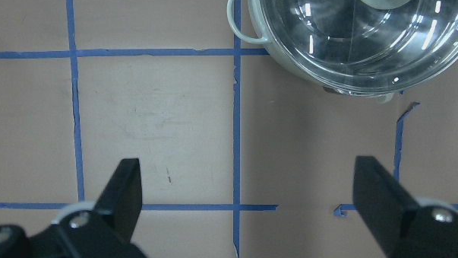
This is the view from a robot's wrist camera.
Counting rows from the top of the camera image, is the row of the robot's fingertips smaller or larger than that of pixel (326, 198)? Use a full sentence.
The row number is smaller for the robot's fingertips.

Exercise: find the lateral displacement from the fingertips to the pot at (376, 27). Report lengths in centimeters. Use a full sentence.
Taken left-right from the claw, the pot at (376, 27) is located 18.0 centimeters to the right.

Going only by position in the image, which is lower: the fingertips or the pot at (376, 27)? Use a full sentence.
In the image, the fingertips appear lower than the pot at (376, 27).

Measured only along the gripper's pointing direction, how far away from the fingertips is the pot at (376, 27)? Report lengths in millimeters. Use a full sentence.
The pot at (376, 27) lies ahead of the gripper tips, along the gripper axis, by 314 millimeters.

